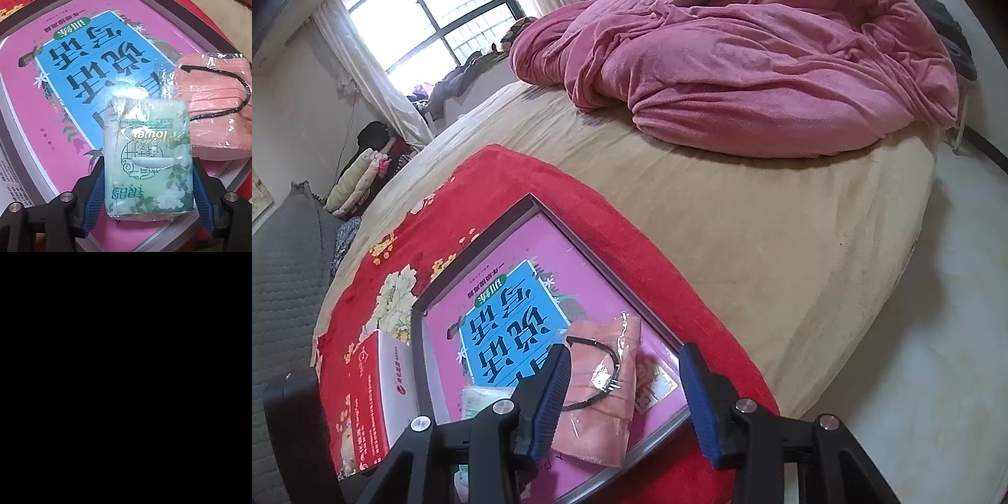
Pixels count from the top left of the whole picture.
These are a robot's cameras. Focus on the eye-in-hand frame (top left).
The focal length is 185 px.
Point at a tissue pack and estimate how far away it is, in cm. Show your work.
Pixel: (148, 163)
Edges: (104, 159), (191, 157)
Apparent size = √((191 − 104)² + (159 − 157)²) = 87 px
True size ≈ 5.2 cm
Depth = focal length × true size / apparent size = 185 × 5.2 / 87 = 11.1 cm
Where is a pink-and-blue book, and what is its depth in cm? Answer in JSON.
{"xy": [83, 64], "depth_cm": 17.6}
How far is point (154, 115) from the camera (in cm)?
11.3
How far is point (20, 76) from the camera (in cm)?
16.4
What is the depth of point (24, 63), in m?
0.17
